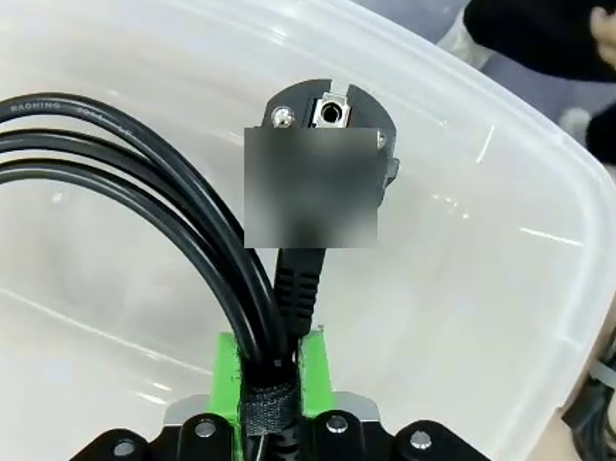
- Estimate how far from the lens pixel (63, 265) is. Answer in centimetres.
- Estimated at 24.4 cm.
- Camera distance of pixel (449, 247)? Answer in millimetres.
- Its depth is about 259 mm.
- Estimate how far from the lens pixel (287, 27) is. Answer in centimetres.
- About 16.9 cm.
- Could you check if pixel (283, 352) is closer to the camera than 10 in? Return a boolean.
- true
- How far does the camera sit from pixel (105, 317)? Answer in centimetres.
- Around 25.0 cm.
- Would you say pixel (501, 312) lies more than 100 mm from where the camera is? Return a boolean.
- true
